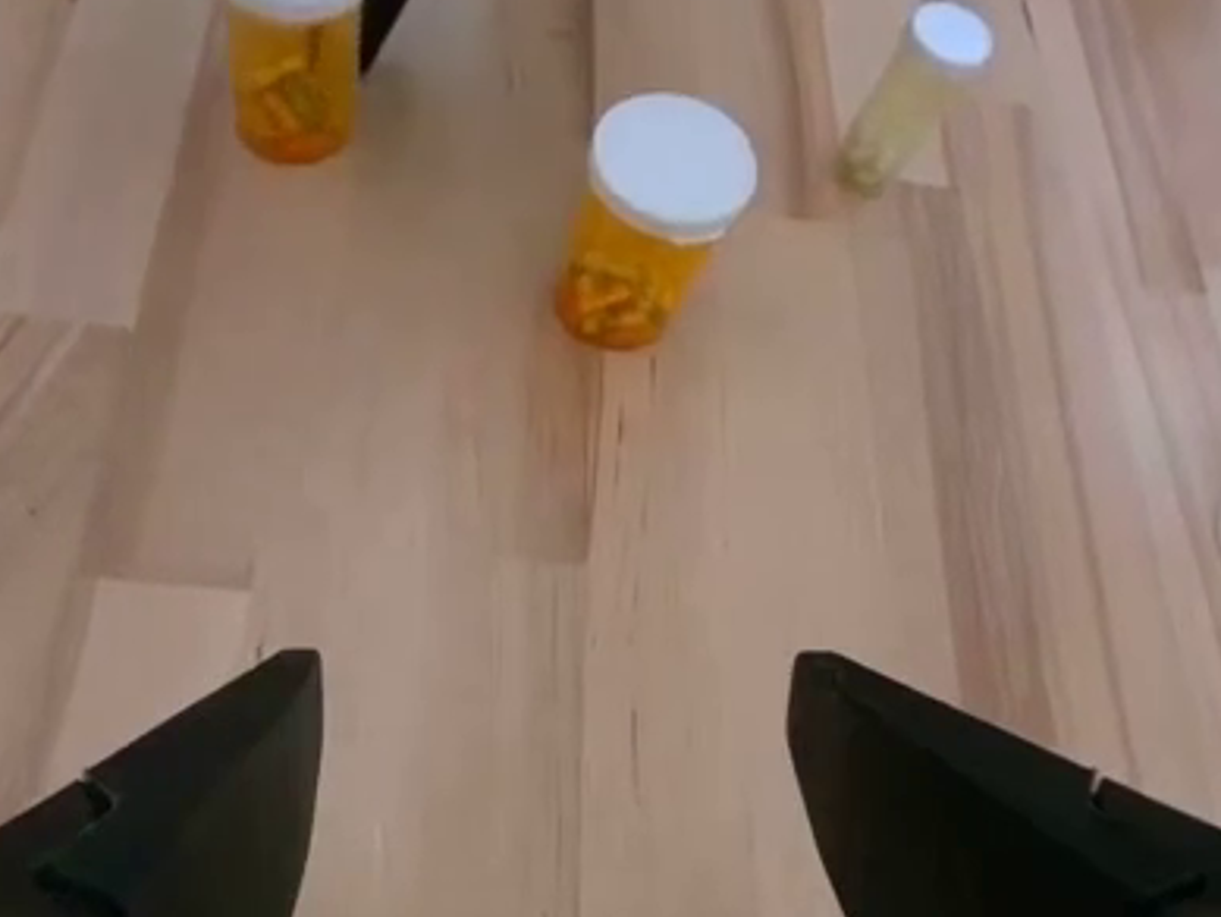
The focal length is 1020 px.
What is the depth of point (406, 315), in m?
0.319
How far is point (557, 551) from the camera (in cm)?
29.3
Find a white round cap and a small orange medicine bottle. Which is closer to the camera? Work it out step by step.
White round cap: at (952, 32), depth ≈ 31.5 cm
Small orange medicine bottle: at (673, 149), depth ≈ 27.4 cm
Compare the depths: 27.4 < 31.5
Closer: small orange medicine bottle
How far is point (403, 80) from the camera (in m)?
0.359
